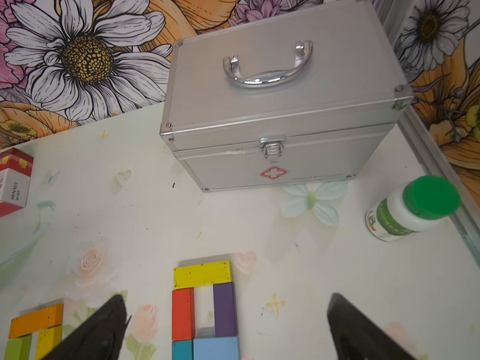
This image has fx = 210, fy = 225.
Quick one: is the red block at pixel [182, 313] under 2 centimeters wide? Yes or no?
no
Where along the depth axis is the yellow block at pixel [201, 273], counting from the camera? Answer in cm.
about 31.4 centimeters
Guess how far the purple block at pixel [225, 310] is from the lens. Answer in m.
about 0.289 meters
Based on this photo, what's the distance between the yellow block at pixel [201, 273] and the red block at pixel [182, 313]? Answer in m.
about 0.056 meters
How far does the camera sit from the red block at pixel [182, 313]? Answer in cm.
about 29.8 centimeters
